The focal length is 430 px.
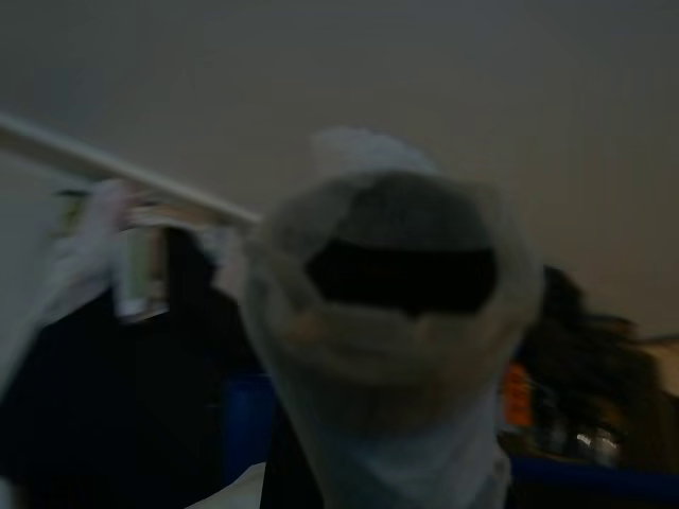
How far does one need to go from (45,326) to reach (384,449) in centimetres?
67.6

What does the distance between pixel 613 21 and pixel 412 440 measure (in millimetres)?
417

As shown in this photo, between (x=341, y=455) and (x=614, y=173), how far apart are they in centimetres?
54.4

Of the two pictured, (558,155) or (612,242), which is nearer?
(558,155)

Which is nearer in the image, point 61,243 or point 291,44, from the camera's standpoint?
point 291,44

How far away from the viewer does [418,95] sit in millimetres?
453

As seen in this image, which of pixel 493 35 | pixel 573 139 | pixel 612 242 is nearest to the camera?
pixel 493 35

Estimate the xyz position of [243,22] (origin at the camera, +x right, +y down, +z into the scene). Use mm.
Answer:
(-99, -221, 414)

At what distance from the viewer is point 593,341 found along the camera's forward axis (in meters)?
0.811

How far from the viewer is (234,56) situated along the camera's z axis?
450mm

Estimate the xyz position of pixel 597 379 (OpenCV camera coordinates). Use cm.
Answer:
(48.3, 24.3, 82.8)

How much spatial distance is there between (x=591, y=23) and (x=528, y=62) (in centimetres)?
5.5

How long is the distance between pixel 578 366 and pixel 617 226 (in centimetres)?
34.0

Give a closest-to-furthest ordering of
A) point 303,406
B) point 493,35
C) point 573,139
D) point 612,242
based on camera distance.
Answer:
point 303,406
point 493,35
point 573,139
point 612,242

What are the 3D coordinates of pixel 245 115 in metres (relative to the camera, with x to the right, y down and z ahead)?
(-0.121, -0.166, 0.520)

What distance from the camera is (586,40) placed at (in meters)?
0.376

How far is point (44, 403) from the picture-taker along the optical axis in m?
0.563

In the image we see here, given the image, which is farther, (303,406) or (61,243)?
(61,243)

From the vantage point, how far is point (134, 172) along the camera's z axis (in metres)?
0.663

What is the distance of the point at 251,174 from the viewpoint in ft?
2.046

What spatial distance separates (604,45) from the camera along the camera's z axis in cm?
37.6

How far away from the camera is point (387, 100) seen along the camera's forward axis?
46.4 cm

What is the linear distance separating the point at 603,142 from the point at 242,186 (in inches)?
18.56
